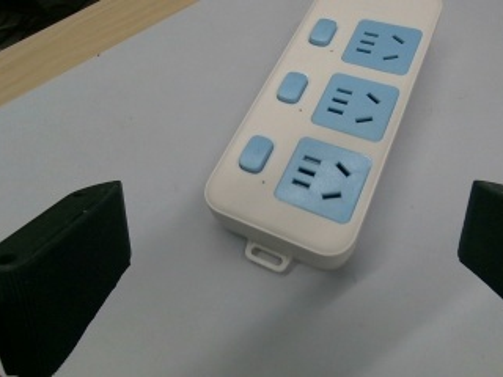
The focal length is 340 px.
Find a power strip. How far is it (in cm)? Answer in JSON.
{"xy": [312, 142], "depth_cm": 15.8}
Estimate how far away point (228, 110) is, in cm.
21.1
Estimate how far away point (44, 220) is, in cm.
7.1
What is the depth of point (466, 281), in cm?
15.1
